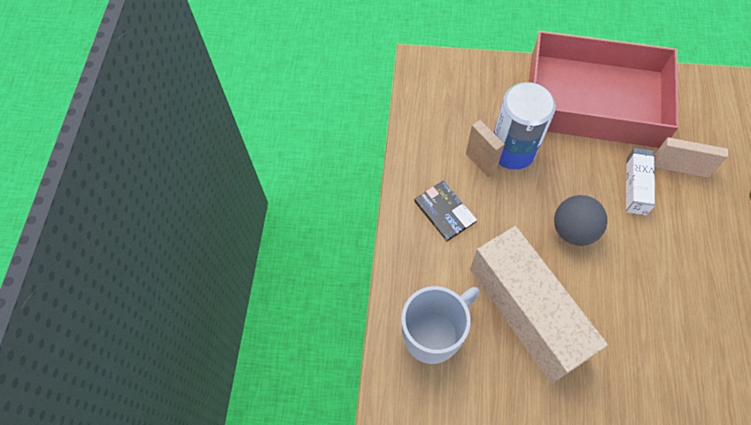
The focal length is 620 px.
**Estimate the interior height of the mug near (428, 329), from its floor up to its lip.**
3.2 inches

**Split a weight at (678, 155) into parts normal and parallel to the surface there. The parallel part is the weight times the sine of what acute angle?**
90 deg

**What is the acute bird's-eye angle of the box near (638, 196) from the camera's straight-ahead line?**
12 deg

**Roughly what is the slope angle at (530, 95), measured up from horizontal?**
0 deg

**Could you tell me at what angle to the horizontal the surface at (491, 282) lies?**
90 deg

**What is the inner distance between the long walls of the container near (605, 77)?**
5.2 inches

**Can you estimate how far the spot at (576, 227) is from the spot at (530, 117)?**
5.9 inches

